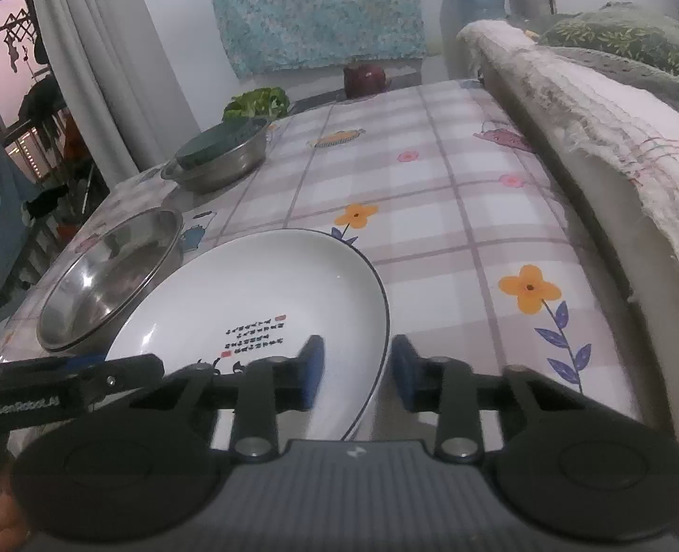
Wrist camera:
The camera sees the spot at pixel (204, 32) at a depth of 66.2 inches.
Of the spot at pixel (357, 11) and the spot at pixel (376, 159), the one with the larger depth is the spot at pixel (357, 11).
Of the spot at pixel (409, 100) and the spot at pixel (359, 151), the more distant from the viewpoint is the spot at pixel (409, 100).
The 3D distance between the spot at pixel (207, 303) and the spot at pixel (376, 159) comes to 8.9 inches.
